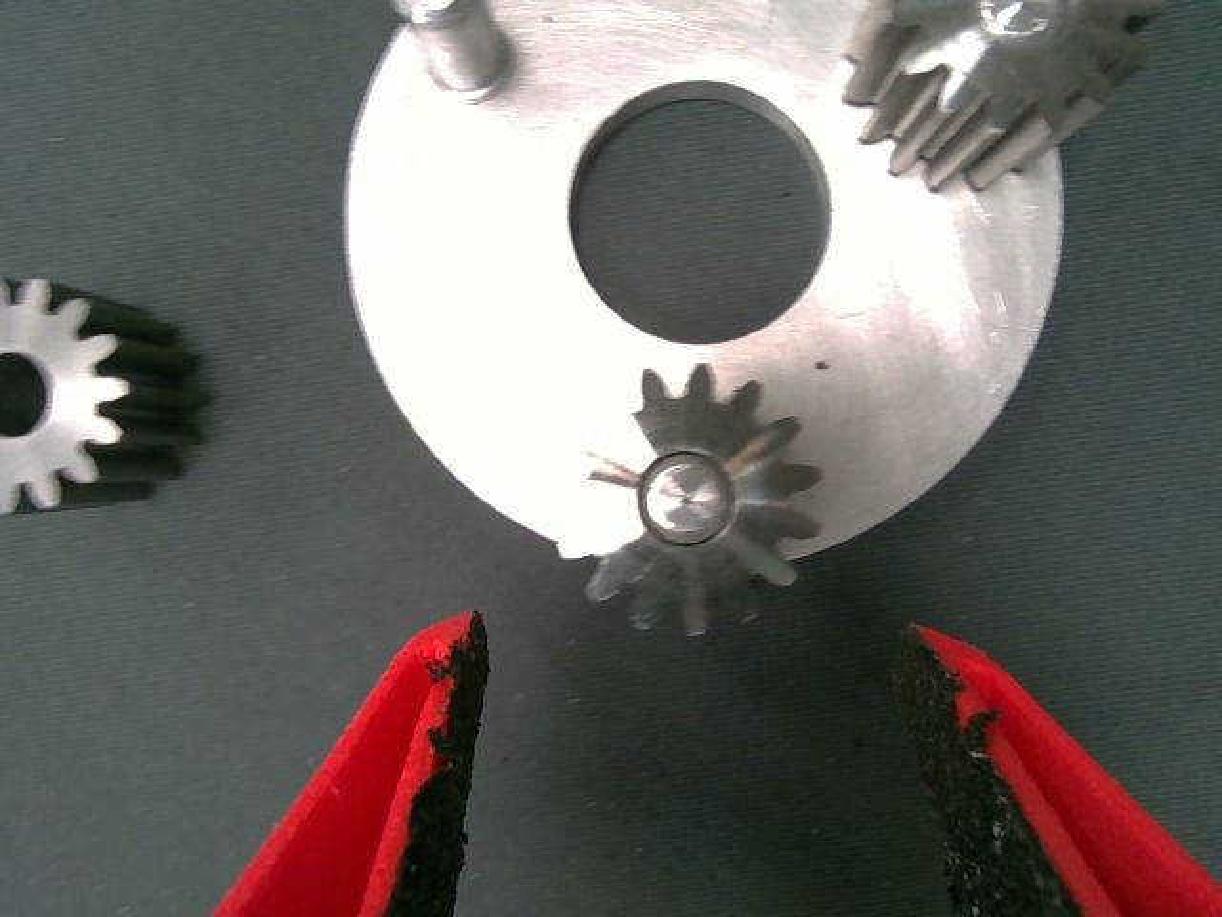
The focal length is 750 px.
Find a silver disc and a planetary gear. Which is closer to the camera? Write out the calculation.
Silver disc: at (510, 367), depth ≈ 14.6 cm
Planetary gear: at (718, 488), depth ≈ 12.1 cm
Comparison: 12.1 < 14.6
Closer to the camera: planetary gear
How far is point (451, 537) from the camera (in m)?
0.153
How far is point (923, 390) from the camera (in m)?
0.143
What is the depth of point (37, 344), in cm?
13.0
